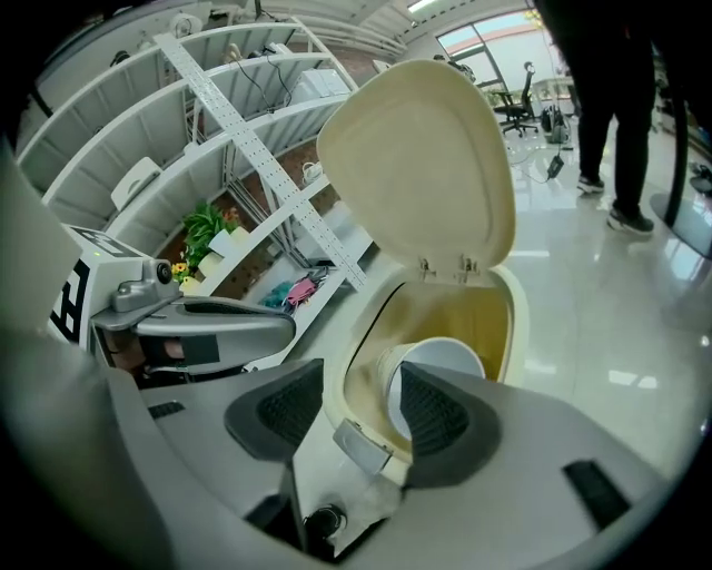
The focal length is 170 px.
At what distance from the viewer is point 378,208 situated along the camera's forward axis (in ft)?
0.688

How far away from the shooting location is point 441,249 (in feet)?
0.715

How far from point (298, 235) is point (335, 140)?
1299mm

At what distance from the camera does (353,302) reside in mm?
927

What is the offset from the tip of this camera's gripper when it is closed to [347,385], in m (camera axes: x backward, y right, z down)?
(-0.100, -0.007, 0.089)

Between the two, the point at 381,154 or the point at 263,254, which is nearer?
the point at 381,154

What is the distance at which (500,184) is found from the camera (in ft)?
0.344

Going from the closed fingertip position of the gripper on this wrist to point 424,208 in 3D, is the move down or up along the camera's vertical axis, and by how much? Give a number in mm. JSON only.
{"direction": "up", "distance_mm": 137}

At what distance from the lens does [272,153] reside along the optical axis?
101.3 centimetres

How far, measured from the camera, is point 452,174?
0.131 m

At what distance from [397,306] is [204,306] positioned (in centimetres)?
26.9

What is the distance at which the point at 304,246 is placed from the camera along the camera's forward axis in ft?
4.474

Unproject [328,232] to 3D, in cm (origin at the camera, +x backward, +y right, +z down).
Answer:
(-80.7, -14.5, -24.3)

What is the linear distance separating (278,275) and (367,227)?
1.183 metres

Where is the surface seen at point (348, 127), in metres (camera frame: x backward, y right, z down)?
(-0.124, -0.009, -0.143)

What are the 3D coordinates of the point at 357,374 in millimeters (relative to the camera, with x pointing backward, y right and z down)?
(-229, -1, 138)

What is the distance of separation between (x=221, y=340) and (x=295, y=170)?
162.3 cm

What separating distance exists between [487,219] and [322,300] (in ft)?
2.558

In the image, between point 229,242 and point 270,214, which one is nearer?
point 229,242

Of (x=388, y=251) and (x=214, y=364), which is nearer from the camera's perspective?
(x=214, y=364)

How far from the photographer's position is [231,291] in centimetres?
106.4

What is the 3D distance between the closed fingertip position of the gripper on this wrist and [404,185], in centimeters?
17.9

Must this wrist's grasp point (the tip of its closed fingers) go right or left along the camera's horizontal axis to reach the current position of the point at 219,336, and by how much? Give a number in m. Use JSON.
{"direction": "left", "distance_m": 0.073}

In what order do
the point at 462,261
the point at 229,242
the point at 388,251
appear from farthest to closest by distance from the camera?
the point at 229,242 → the point at 388,251 → the point at 462,261

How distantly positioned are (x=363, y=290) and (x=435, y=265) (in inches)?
28.66

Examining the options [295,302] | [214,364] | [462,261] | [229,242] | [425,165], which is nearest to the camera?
[214,364]

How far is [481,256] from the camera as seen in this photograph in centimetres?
18.3
